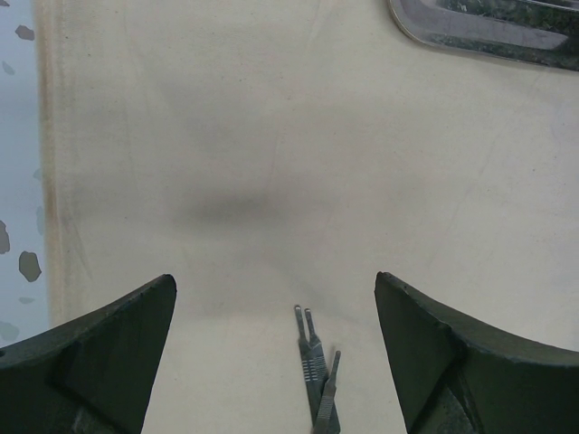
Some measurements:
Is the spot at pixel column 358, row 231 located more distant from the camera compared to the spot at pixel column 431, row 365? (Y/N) Y
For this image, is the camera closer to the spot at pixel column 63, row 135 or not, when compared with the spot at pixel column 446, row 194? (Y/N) Y
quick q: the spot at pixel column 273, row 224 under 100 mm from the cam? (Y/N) N
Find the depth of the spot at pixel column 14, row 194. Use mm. About 200 mm
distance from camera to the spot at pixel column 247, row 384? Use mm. About 262 mm
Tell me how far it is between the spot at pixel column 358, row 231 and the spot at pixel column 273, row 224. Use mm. About 57 mm
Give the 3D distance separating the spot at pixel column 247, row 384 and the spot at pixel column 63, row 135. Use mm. About 205 mm
